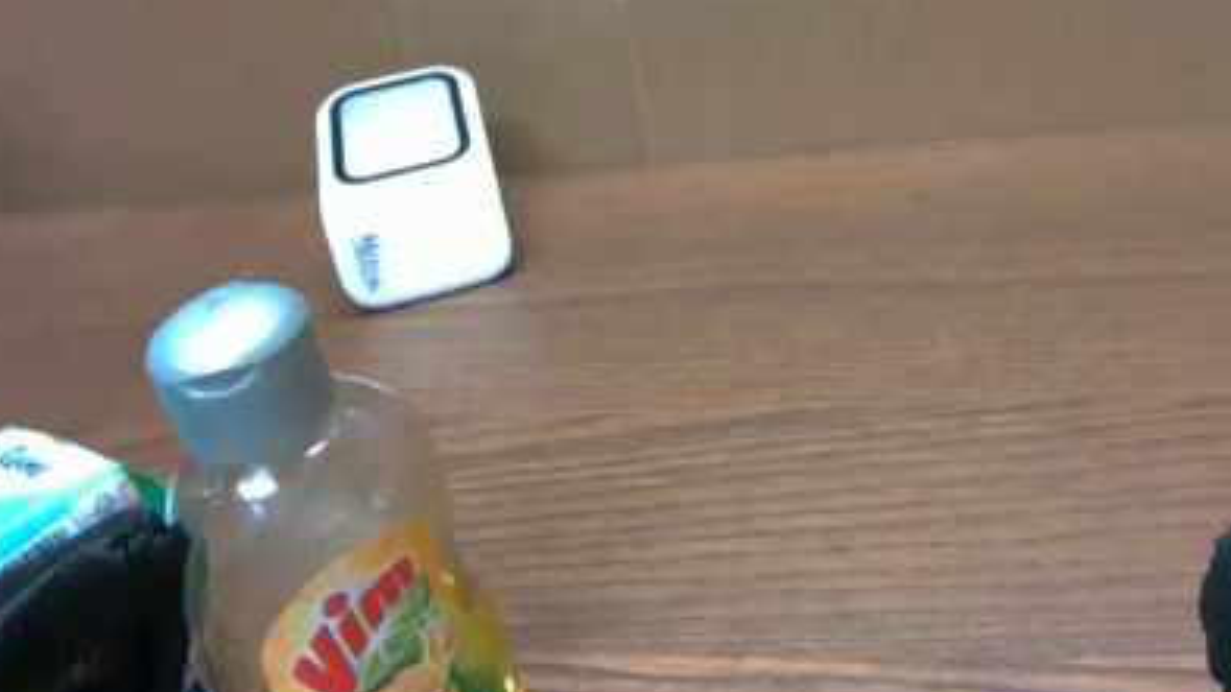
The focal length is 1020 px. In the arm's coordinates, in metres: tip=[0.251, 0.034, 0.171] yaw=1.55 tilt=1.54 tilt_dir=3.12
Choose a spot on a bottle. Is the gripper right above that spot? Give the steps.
Bottle: pixel (342, 618)
Going straight down, the gripper lands: below the image
Offset right in the image ≈ -0.093 m
Offset up in the image ≈ 0.080 m
Image right, in the arm's axes = (cos(yaw), sin(yaw)) = (cos(1.55), sin(1.55)) = (0.021, 1.000)
Image up, in the arm's axes = (-sin(yaw), cos(yaw)) = (-1.000, 0.021)
Move = offset right × image right + offset up × image up = -0.093 × (0.021, 1.000) + 0.080 × (-1.000, 0.021) = (-0.082, -0.091) m
New position = tip + move = (0.251, 0.034) + (-0.082, -0.091) = (0.169, -0.057) m
Length of the move = √((-0.082)² + (-0.091)²) = 0.122 m
Lined up (within 0.02 m)? 0.122 ≥ 0.02, so no
